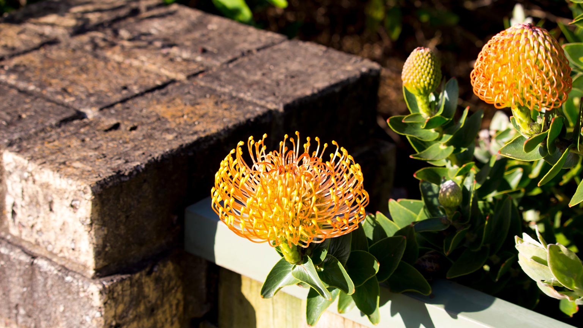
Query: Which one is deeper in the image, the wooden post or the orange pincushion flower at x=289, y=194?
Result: The wooden post
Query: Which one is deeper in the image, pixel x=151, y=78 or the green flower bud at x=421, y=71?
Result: Pixel x=151, y=78
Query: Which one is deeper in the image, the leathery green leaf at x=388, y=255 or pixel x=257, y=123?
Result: Pixel x=257, y=123
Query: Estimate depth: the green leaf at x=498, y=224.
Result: 661 millimetres
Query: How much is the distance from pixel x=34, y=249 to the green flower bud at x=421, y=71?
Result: 335 millimetres
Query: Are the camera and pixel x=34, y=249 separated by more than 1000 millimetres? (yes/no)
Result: No
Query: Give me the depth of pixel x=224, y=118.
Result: 743 millimetres
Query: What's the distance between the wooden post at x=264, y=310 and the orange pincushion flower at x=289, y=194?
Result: 201 millimetres
